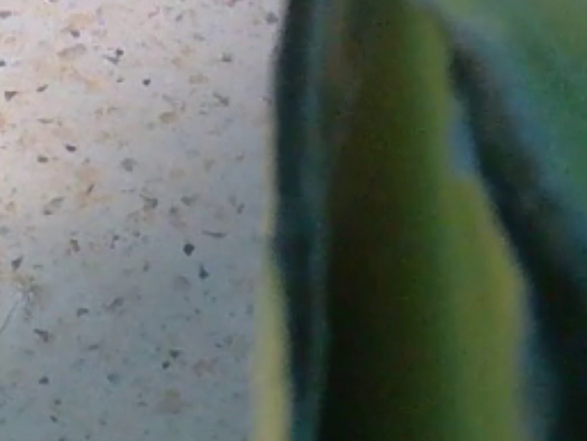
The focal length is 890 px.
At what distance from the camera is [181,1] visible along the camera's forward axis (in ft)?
0.591

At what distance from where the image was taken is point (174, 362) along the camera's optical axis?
0.503ft

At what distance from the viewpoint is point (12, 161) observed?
16.4 cm

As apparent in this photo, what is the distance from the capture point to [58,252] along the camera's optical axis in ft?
0.519

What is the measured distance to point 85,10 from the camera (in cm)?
17.7

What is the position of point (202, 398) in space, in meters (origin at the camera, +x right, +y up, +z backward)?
(-0.016, -0.031, -0.152)

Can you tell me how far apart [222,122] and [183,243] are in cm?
2.6

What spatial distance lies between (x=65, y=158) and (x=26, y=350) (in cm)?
3.7

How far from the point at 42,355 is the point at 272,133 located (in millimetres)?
59

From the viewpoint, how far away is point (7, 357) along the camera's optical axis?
0.493 feet

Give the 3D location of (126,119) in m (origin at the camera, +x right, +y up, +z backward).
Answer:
(-0.032, 0.019, -0.169)

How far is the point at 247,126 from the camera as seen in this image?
17.1 centimetres

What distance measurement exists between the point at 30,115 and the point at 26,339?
4.4cm

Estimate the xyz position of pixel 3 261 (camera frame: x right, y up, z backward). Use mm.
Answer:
(-52, -7, -157)

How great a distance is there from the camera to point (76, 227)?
0.160 metres

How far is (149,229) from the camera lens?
162mm
